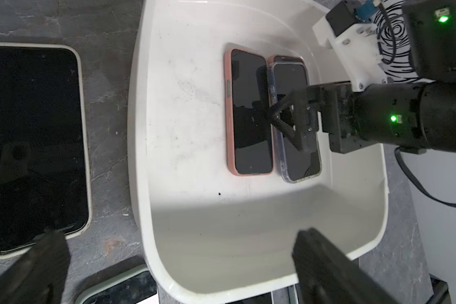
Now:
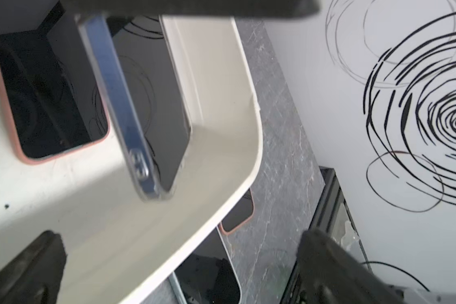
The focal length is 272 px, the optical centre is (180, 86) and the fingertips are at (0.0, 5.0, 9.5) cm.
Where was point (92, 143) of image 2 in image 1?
[262, 174]
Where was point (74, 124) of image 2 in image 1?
[257, 158]
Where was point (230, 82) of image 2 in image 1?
[366, 165]
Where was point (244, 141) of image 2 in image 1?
[369, 213]
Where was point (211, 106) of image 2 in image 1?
[342, 177]
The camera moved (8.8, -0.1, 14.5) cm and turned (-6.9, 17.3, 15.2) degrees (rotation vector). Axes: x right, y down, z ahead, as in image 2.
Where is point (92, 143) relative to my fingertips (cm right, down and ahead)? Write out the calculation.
Match in image 1: (262, 174)
Lens distortion: small
Without the rotation = (262, 174) rotated by (6.9, -17.3, -15.2) degrees = (192, 124)
Disparity in x = 192 - 92 = 100 px
Pixels from centre = 192 - 180 = 12 px
Depth = (focal length * move right - pixels from centre * move ahead) / disparity = (272 * 8.8 - 12 * 14.5) / 100 = (2393.6 - 174) / 100 = 2219.6 / 100 = 22.2 cm
Right of the camera: about -7.2 cm
Down from the camera: about 4.3 cm
Offset = (right, down, depth) - fingertips = (-7.2, 4.3, 22.2) - (0.0, 5.0, 9.5) = (-7.2, -0.7, 12.7) cm
Is that point where the fingertips would close? no
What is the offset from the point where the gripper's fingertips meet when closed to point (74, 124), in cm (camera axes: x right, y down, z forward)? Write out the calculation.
Match in image 1: (257, 158)
Lens distortion: small
Without the rotation = (257, 158) rotated by (6.9, -17.3, -15.2) degrees = (184, 111)
Disparity in x = 184 - 74 = 110 px
Pixels from centre = 184 - 180 = 4 px
Depth = (focal length * move right - pixels from centre * move ahead) / disparity = (272 * 8.8 - 4 * 14.5) / 110 = (2393.6 - 58) / 110 = 2335.6 / 110 = 21.2 cm
Right of the camera: about -8.2 cm
Down from the camera: about 2.8 cm
Offset = (right, down, depth) - fingertips = (-8.2, 2.8, 21.2) - (0.0, 5.0, 9.5) = (-8.2, -2.2, 11.7) cm
Is that point where the fingertips would close? no
